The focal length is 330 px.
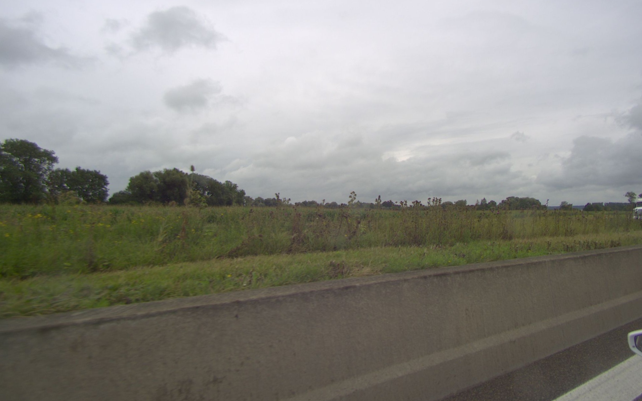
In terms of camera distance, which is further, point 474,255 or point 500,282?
point 474,255

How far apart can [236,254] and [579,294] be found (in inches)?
160

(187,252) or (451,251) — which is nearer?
(187,252)

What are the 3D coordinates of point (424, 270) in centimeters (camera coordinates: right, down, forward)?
(89, 58, 285)

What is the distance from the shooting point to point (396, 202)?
19.3 feet

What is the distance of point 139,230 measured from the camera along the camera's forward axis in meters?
3.82

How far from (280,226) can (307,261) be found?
124cm

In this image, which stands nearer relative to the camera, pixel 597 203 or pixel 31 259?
pixel 31 259

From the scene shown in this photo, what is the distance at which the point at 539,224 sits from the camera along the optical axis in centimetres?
706

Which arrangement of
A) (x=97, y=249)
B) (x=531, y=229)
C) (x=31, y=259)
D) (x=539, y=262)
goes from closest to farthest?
(x=31, y=259), (x=97, y=249), (x=539, y=262), (x=531, y=229)

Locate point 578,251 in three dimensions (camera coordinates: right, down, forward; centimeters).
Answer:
(332, 63, 424)

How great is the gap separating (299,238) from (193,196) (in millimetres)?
1630

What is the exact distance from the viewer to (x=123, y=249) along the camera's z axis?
331 cm

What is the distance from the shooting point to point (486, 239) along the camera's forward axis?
18.2 feet

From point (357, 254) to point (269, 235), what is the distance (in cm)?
108

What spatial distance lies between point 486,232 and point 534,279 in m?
2.67

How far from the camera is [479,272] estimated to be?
10.1 feet

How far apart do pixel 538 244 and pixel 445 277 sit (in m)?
3.06

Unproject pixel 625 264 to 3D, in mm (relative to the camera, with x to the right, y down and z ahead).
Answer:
(4390, 890, 4722)

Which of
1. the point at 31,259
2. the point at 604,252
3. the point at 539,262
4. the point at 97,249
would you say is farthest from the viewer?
the point at 604,252

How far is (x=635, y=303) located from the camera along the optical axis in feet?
15.2

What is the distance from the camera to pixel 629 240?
5.79m

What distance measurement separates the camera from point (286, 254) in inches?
144
